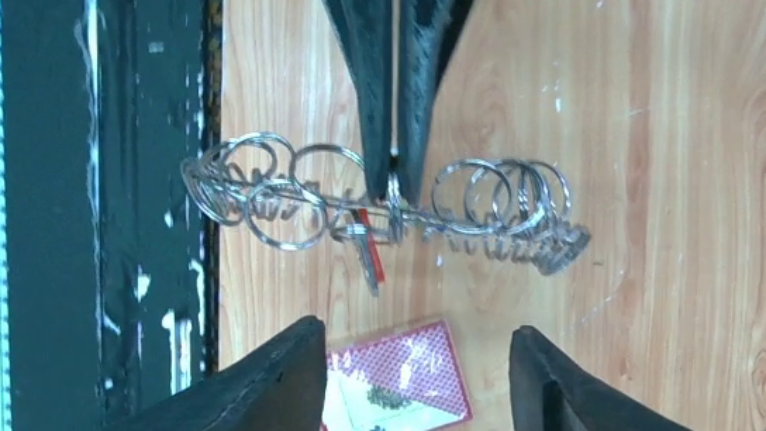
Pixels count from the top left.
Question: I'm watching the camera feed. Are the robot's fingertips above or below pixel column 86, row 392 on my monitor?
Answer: above

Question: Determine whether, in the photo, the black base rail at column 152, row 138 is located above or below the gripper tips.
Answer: above

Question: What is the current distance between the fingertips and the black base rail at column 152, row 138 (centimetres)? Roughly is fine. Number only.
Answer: 29

